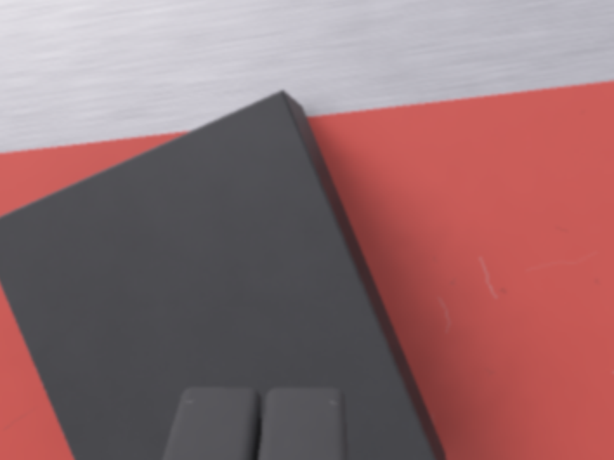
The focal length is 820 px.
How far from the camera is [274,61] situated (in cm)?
29.1

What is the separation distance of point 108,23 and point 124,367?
12.5cm

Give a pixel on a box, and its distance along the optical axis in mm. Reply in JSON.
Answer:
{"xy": [210, 306], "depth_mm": 249}

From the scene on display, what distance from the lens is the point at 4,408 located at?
0.307 metres

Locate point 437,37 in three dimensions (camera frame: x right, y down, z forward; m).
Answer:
(0.045, -0.065, 0.283)

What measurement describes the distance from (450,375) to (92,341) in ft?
0.399

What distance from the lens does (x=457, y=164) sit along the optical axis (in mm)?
283

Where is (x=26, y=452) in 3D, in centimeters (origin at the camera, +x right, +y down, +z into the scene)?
(-10.5, 8.3, 30.6)

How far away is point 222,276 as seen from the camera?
248 millimetres

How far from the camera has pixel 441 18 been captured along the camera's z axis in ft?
0.928

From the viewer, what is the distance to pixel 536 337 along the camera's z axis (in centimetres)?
28.1

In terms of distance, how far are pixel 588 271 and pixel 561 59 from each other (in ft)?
0.235

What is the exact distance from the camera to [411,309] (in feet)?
0.939

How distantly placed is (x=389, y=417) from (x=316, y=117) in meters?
0.107

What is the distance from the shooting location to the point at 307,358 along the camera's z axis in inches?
9.67
